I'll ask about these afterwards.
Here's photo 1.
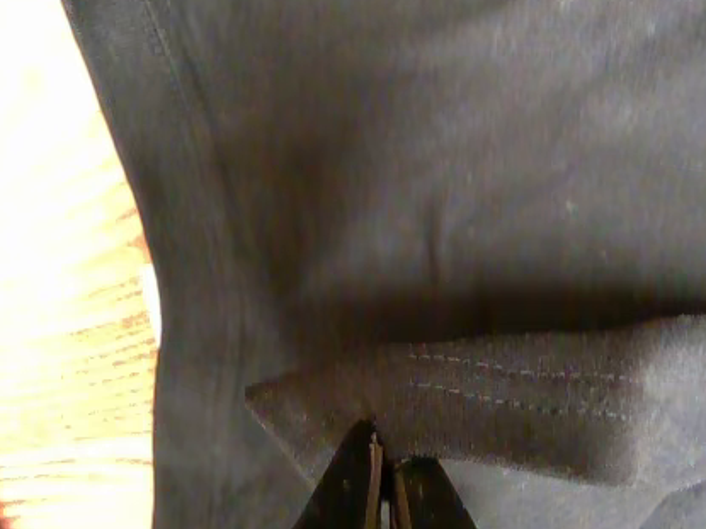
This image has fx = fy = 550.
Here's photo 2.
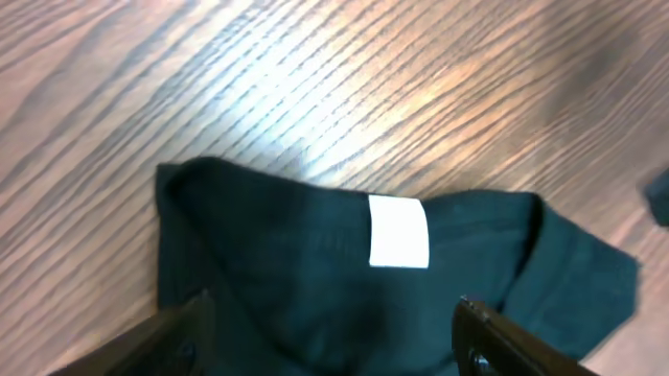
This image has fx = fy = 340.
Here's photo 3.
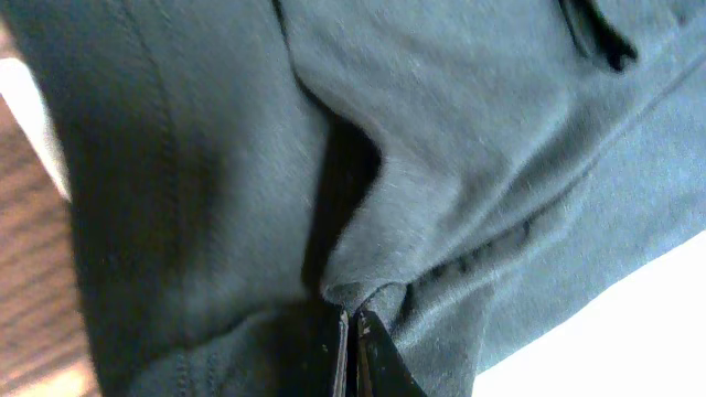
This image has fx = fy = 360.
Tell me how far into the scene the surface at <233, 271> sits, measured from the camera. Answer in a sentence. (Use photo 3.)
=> The depth of the surface at <233, 271> is 9 centimeters.
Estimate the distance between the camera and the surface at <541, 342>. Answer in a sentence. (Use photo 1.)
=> From where the picture was taken, the surface at <541, 342> is about 17 centimeters away.
